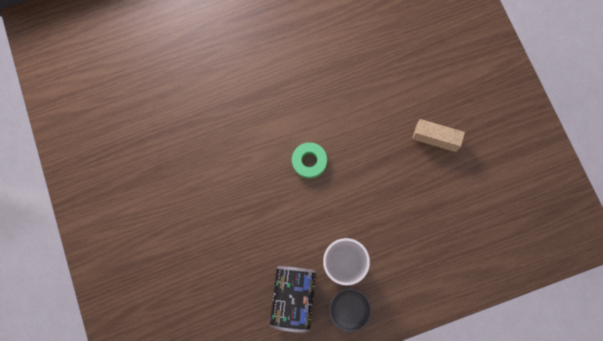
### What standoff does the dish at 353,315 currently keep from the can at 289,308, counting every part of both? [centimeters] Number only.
3.3

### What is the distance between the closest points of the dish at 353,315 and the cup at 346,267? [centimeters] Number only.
1.4

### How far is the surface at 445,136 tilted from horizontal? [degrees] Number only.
1

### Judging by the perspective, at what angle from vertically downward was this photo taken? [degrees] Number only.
12

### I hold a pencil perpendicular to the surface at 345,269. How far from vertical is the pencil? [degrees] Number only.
0

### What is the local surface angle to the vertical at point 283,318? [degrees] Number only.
72

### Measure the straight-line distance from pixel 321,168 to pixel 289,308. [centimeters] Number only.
27.4

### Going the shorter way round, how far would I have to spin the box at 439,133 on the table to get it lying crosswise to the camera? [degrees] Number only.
18

